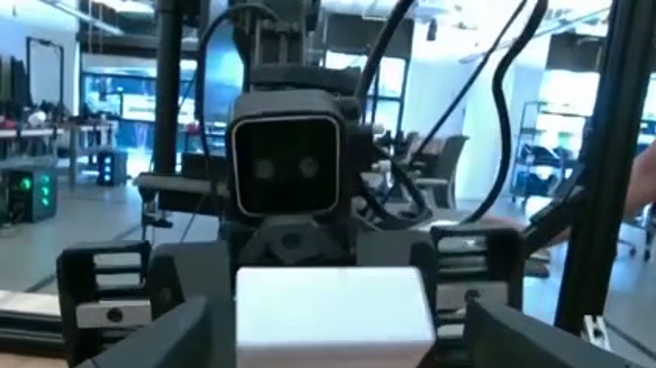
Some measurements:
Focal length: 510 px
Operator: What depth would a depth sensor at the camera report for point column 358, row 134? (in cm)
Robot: 21.7
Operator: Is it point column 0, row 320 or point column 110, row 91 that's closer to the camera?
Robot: point column 0, row 320
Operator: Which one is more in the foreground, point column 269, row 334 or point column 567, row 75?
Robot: point column 269, row 334
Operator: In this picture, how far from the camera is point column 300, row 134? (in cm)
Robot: 20.4
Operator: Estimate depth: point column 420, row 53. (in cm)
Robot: 488.8
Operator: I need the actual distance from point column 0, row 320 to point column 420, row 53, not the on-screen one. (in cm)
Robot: 470.1
